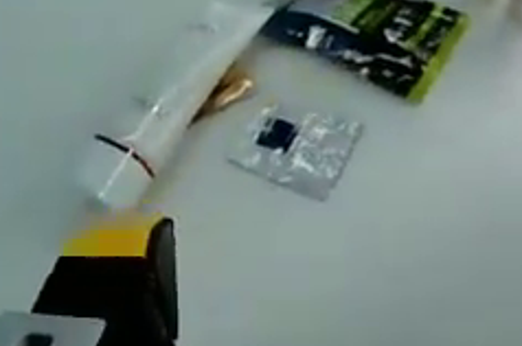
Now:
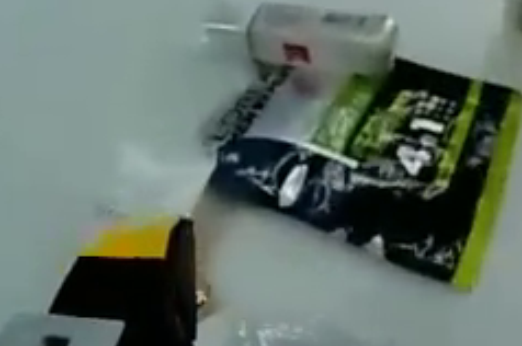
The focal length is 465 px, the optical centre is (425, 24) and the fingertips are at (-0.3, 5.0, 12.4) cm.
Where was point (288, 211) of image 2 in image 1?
[310, 49]
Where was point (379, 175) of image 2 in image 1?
[370, 40]
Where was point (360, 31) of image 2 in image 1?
out of view
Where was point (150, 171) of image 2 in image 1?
[228, 11]
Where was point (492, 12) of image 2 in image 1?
out of view
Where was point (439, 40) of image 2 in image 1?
out of view
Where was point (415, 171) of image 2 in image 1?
[393, 41]
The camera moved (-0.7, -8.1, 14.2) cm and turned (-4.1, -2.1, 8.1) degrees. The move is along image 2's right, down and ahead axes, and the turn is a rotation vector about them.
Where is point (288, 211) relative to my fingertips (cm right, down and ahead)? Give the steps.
In image 1: (310, 49)
Lens distortion: too large to triangulate
Depth by eye ~ 19.3 cm
Right of the camera ~ -6.3 cm
Down from the camera ~ 8.5 cm
Offset = (right, down, depth) - fingertips = (-6.3, 8.5, 19.3) - (-0.3, 5.0, 12.4) = (-6.0, 3.5, 6.9) cm
Would the fingertips close on that exact spot? no
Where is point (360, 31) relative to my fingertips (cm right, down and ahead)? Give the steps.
In image 1: out of view, so can't triangulate
Depth by eye ~ 24.9 cm
Right of the camera = (x - centre x) * depth / focal length = (360 - 425) * 24.9 / 465 = -3.5 cm
Down from the camera = (y - centre y) * depth / focal length = (31 - 24) * 24.9 / 465 = 0.4 cm
Offset = (right, down, depth) - fingertips = (-3.5, 0.4, 24.9) - (-0.3, 5.0, 12.4) = (-3.2, -4.6, 12.5) cm
Would the fingertips close on that exact spot? no
